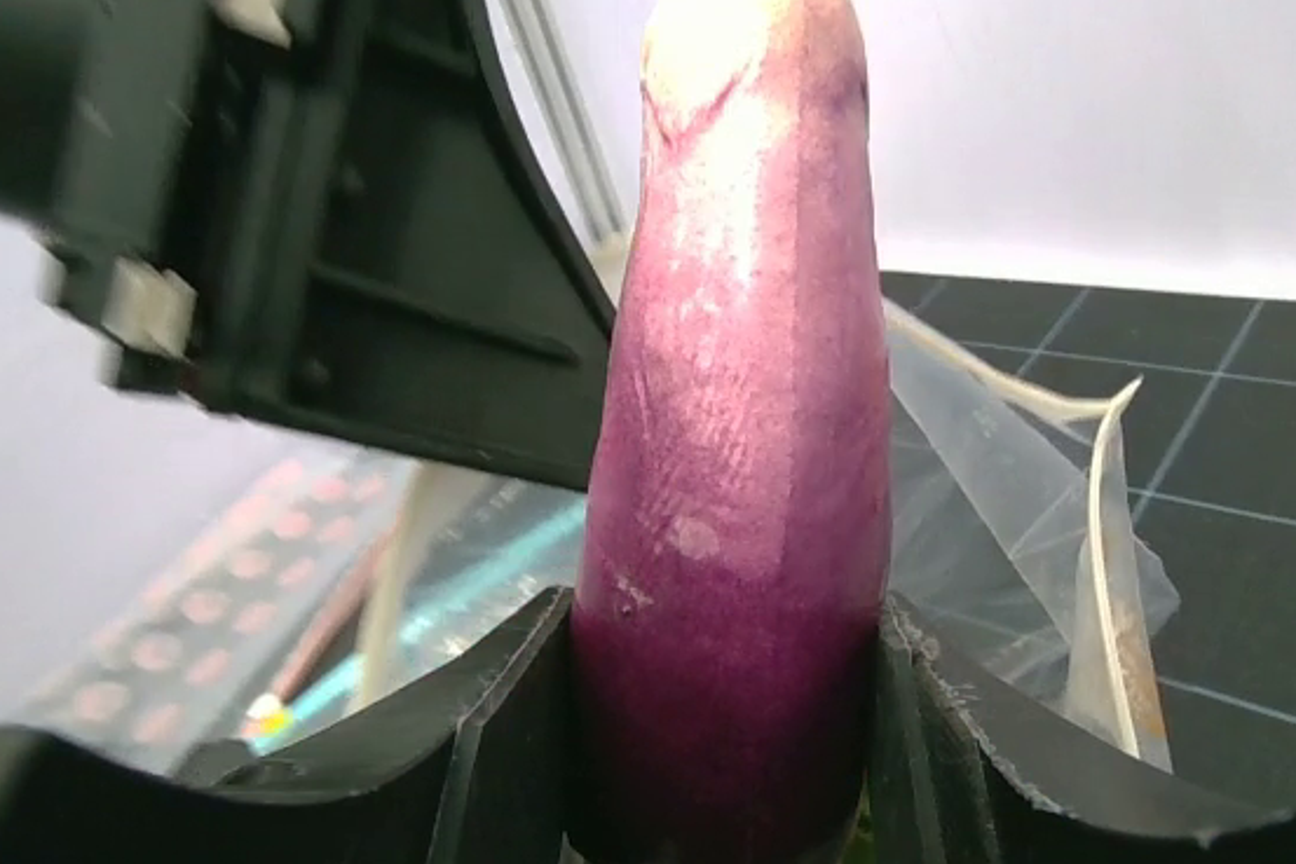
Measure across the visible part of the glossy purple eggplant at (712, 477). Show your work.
Physical span ≈ 3.9 cm
Edge pixels: (593, 463), (889, 500)
Span in pixels = √((889 − 593)² + (500 − 463)²) = 298 px
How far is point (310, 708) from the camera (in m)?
0.481
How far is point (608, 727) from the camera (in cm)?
11.9
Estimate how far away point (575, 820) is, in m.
0.128
